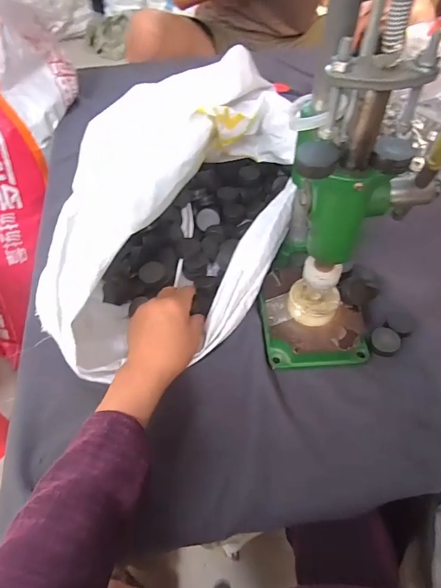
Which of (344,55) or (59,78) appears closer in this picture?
(344,55)

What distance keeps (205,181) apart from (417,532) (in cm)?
58.7

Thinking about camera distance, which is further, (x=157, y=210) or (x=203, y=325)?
(x=203, y=325)

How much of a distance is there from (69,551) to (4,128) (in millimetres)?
708

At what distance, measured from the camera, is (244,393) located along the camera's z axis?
0.419 m

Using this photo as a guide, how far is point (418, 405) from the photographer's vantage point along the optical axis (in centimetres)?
40.7

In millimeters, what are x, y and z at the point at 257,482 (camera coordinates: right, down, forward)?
(36, 183, 378)

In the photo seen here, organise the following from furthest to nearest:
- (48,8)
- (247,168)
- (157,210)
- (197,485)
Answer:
(48,8) > (247,168) > (157,210) > (197,485)

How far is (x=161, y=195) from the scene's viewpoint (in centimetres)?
40.8

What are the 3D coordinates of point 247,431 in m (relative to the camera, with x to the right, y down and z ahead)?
(0.027, 0.141, 0.400)

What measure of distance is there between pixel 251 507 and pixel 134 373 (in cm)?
16.8

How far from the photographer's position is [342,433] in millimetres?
398

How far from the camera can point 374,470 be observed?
380 mm

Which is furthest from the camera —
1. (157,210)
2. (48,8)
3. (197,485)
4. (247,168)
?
(48,8)

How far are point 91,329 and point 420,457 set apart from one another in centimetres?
38.0

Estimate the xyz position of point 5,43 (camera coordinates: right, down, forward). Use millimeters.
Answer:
(-361, -421, 657)

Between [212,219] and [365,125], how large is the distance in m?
0.302

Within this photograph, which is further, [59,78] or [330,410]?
[59,78]

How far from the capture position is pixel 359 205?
1.116ft

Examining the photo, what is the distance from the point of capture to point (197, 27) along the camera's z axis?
103.9 centimetres

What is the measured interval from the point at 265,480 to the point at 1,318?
0.844 metres

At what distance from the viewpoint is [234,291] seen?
0.459m

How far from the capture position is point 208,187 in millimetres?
579
